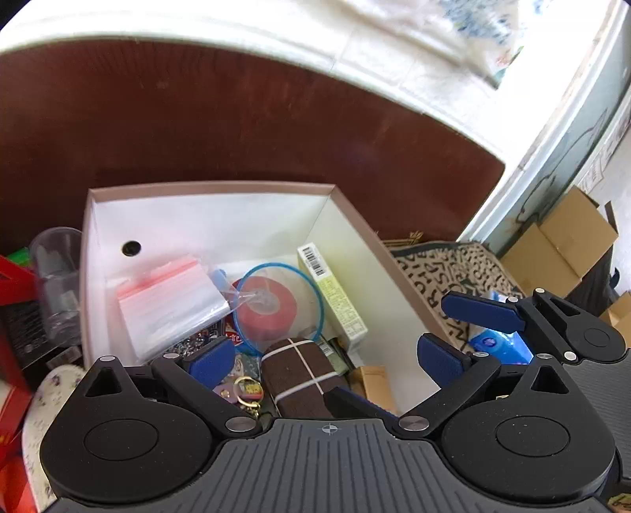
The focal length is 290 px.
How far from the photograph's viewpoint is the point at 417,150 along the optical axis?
1.200 ft

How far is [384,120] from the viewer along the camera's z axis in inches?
11.89

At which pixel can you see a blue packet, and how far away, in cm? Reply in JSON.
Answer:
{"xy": [499, 341], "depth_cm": 39.4}

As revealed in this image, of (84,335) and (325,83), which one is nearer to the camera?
(84,335)

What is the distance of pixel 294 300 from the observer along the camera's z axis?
30.8cm

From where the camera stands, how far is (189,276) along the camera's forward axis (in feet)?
0.839

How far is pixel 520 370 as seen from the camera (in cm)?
7.8

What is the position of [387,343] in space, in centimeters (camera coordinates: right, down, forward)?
(6.3, 7.9, 29.6)

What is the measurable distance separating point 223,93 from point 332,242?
20.6 centimetres

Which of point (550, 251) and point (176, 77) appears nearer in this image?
point (176, 77)

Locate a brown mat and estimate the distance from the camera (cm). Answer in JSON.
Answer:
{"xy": [437, 268], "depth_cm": 52.7}

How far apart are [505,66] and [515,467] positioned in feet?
1.381

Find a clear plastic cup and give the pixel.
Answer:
[56,280]

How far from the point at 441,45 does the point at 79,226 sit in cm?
42.7

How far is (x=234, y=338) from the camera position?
0.256 meters

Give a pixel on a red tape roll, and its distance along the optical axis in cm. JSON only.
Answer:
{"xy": [268, 311], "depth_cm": 28.3}

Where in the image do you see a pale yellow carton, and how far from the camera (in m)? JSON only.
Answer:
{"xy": [333, 296], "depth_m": 0.294}

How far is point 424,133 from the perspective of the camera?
1.131 feet

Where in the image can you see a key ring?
(247, 388)

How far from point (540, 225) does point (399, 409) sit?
47.83 inches

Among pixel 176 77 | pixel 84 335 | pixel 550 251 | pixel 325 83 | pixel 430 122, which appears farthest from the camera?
pixel 550 251

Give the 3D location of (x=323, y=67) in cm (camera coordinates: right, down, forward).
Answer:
(-0.3, -19.9, 24.4)

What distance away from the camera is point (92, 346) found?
124mm
